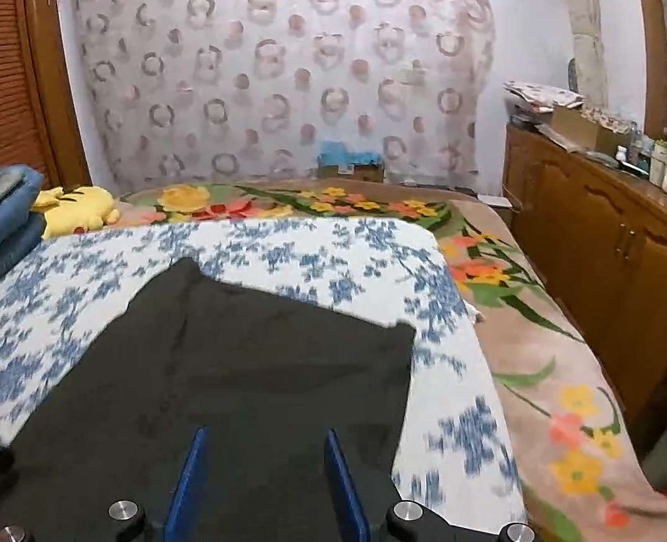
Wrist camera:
Operator: How far is pixel (443, 499) from pixel (279, 248) (centimeters)? Number only.
Robot: 27.6
Operator: Depth reading at pixel (279, 248) (centimeters)? Number only.
Robot: 37.7
Operator: Given pixel (477, 168) and pixel (432, 525), return the one closer to the camera.
Robot: pixel (432, 525)
Operator: Find the distance between pixel (253, 531) and the camera. Report lengths in centimeters. Number only.
Robot: 13.9
